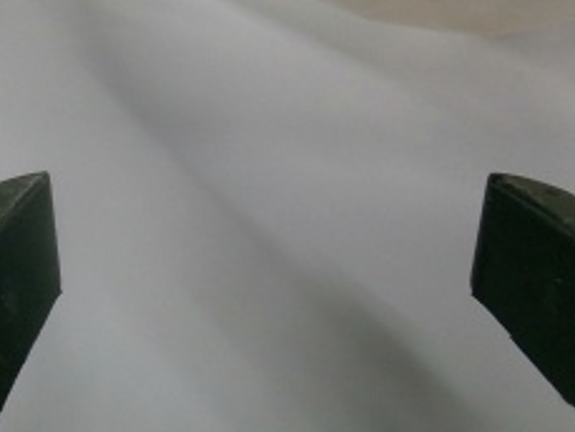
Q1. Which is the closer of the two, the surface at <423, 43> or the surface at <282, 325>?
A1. surface at <282, 325>

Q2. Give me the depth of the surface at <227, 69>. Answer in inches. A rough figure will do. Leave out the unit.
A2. 7

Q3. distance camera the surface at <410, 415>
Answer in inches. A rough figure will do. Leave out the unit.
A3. 5

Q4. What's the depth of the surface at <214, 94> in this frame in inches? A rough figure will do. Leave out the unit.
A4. 7

